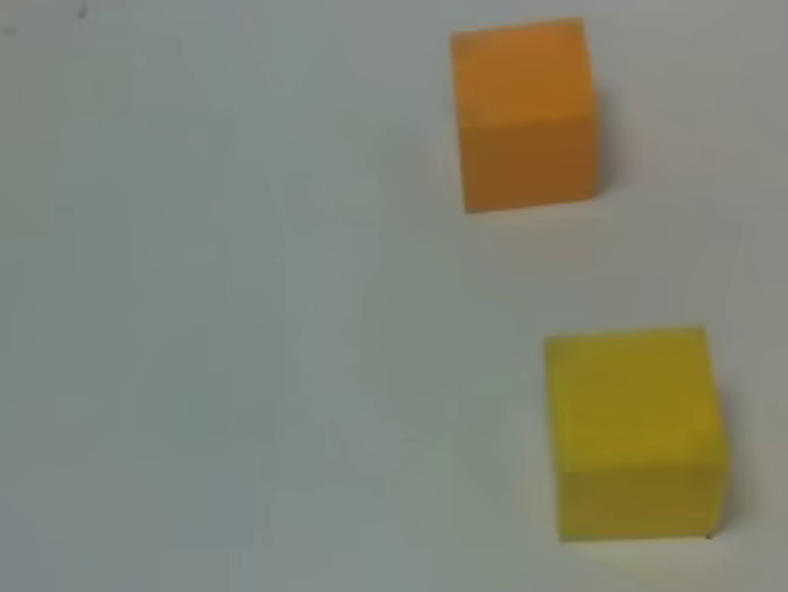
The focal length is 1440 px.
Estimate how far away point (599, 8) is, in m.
0.501
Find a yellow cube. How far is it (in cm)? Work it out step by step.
Position in the image: (635, 423)
Edges: (631, 334), (645, 537)
Size in the image = sqrt((645 - 631)^2 + (537 - 334)^2) = 203 px
True size: about 5.3 cm
Distance from the camera = focal length * true size / size in the image = 1440 * 5.3 / 203 = 37.6 cm
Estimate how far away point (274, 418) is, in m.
0.426
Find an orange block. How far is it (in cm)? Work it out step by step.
Position in the image: (525, 92)
Edges: (519, 26), (536, 205)
Size in the image = sqrt((536 - 519)^2 + (205 - 26)^2) = 180 px
True size: about 5.5 cm
Distance from the camera = focal length * true size / size in the image = 1440 * 5.5 / 180 = 44.0 cm
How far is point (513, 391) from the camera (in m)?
0.415
